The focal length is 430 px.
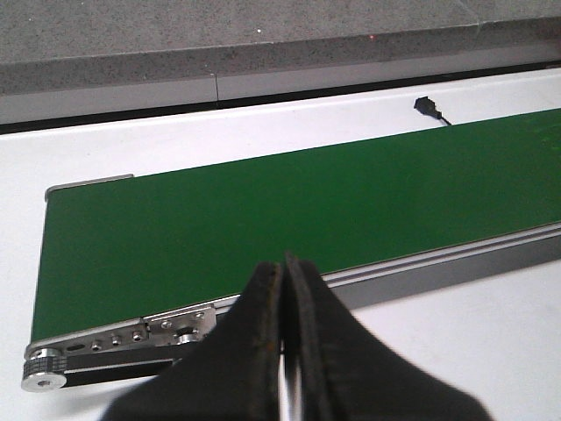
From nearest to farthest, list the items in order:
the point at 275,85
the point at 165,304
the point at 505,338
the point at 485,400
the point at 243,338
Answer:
the point at 243,338 → the point at 165,304 → the point at 485,400 → the point at 505,338 → the point at 275,85

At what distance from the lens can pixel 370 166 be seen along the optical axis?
1.422 feet

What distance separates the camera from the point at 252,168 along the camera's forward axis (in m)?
0.427

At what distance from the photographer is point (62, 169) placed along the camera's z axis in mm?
514

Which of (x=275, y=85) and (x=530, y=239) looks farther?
(x=275, y=85)

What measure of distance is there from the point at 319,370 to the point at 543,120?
52.5cm

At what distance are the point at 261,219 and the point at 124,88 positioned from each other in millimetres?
295

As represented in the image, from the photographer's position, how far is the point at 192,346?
1.021ft

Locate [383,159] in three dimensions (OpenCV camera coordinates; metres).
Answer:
(0.105, -0.033, 0.441)

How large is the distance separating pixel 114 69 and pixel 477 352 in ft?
1.625

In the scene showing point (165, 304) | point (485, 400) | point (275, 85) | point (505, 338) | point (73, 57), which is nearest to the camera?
point (165, 304)

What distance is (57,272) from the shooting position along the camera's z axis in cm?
33.9

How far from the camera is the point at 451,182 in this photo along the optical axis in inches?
16.52

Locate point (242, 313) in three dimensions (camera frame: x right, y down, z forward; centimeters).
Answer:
(-0.8, 2.5, 8.8)

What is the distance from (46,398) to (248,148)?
33.5 cm

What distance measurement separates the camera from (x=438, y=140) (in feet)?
1.517

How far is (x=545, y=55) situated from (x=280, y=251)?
588 millimetres

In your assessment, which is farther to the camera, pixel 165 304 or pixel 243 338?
pixel 165 304

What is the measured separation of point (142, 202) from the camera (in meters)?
0.392

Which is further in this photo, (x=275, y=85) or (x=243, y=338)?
(x=275, y=85)

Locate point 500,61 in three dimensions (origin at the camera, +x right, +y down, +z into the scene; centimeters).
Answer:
(34.0, -20.0, 67.2)

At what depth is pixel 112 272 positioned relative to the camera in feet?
1.117

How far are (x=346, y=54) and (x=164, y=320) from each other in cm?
42.4
